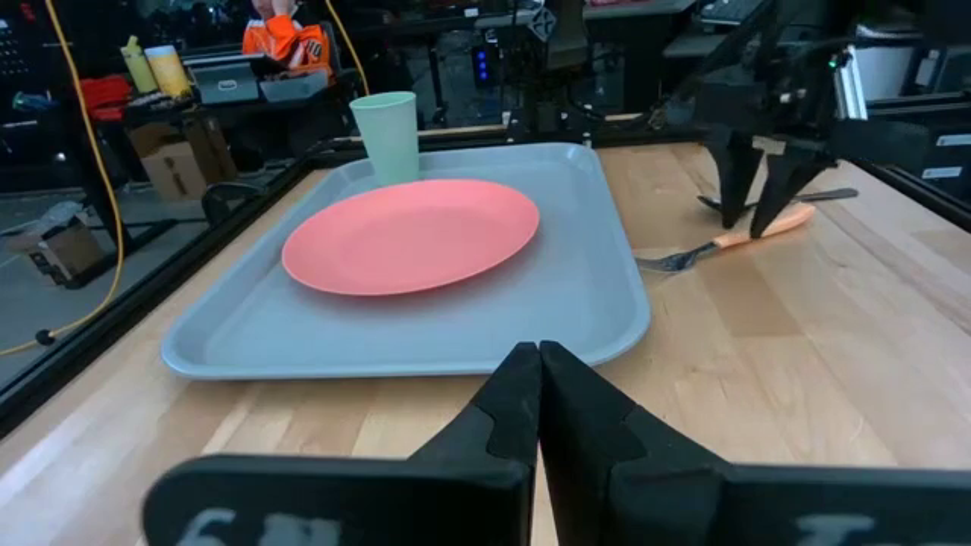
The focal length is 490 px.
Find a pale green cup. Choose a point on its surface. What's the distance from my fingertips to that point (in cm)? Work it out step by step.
Where the fingertips would meet: pixel (535, 363), depth: about 11.0 cm
Pale green cup: pixel (386, 114), depth: about 59.0 cm
Ahead = object depth - fingertip depth = 59.0 - 11.0 = 48.0 cm
Right of the fingertips: about -13.5 cm
Down from the fingertips: about -21.5 cm
Straight-line distance = sqrt(ahead^2 + right^2 + down^2) = sqrt(48.0^2 + (-13.5)^2 + (-21.5)^2) = 54.3 cm
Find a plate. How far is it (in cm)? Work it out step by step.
Pixel: (410, 237)
Edges: (282, 259), (539, 216)
Size in the image = sqrt((539 - 282)^2 + (259 - 216)^2) = 261 px
Real size: about 24.1 cm
Depth = focal length * real size / size in the image = 490 * 24.1 / 261 = 45.2 cm
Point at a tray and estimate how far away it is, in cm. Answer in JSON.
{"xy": [267, 328], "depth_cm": 39.1}
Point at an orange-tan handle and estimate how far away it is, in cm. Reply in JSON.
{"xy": [800, 213], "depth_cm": 45.0}
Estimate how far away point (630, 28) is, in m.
1.025
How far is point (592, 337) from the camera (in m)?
0.341
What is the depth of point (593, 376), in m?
0.086
